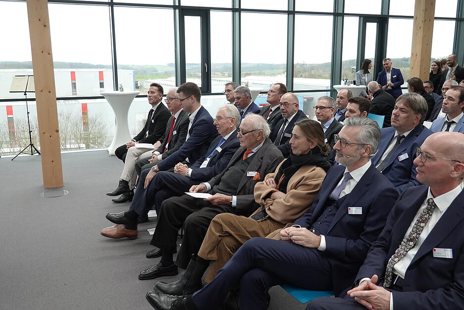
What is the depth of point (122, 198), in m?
5.154
